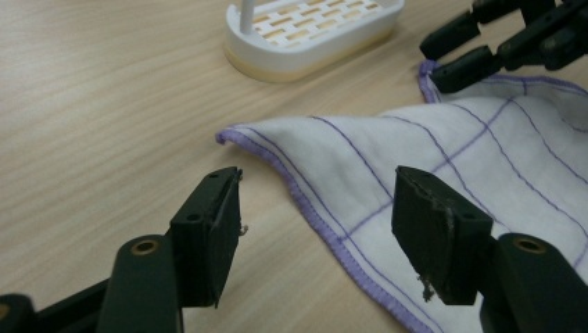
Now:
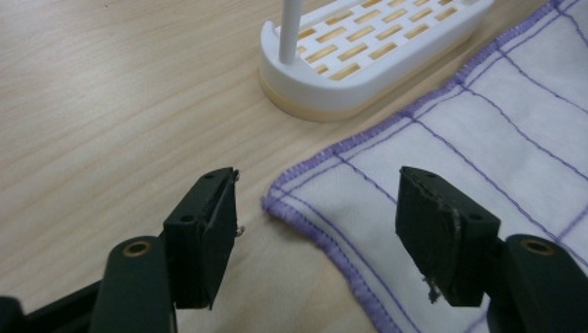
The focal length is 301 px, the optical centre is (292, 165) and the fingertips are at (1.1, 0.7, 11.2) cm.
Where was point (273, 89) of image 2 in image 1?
[235, 55]
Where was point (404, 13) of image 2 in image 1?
[339, 12]
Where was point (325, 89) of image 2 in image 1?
[272, 52]
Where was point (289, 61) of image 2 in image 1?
[247, 32]
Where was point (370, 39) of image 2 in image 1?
[312, 27]
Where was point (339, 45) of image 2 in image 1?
[287, 29]
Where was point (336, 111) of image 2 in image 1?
[282, 73]
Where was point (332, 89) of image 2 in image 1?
[277, 53]
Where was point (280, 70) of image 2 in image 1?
[240, 37]
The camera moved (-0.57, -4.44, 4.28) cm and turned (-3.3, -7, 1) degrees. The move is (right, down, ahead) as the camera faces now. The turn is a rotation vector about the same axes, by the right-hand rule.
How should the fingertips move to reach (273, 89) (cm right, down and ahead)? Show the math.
In image 1: (235, 55)
Lens distortion: small
Corrected for the turn = (235, 55) rotated by (3.3, 7, -1) degrees = (269, 38)
Shift in y = 38 − 89 = -51 px
Pixels from centre = 38 − 165 = -127 px
Depth = (focal length × move down − pixels from centre × move ahead) / shift = (301 × (-4.44) − (-127) × 4.28) / (-51) = (-1336.44 − (-543.56)) / (-51) = -792.88 / (-51) = 15.5 cm
Right of the camera = (x − centre x) × depth / focal length = (273 − 292) × 15.5 / 301 = -1.0 cm
Down from the camera = (y − centre y) × depth / focal length = (89 − 165) × 15.5 / 301 = -3.9 cm
From the fingertips = (right, down, depth) − fingertips = (-1.0, -3.9, 15.5) − (1.1, 0.7, 11.2) = (-2.1, -4.6, 4.3) cm
Would closing now pinch that exact spot? no
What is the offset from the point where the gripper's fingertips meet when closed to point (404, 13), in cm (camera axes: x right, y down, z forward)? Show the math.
In image 1: (339, 12)
Lens distortion: small
Corrected for the turn = (339, 12) rotated by (3.3, 7, -1) degrees = (377, -16)
Shift in y = -16 − 13 = -29 px
Pixels from centre = -16 − 165 = -181 px
Depth = (focal length × move down − pixels from centre × move ahead) / shift = (301 × (-4.44) − (-181) × 4.28) / (-29) = (-1336.44 − (-774.68)) / (-29) = -561.76 / (-29) = 19.4 cm
Right of the camera ≈ 7.3 cm
Down from the camera ≈ -9.9 cm
From the fingertips = (right, down, depth) − fingertips = (7.3, -9.9, 19.4) − (1.1, 0.7, 11.2) = (6.2, -10.6, 8.2) cm
Would closing now pinch that exact spot? no
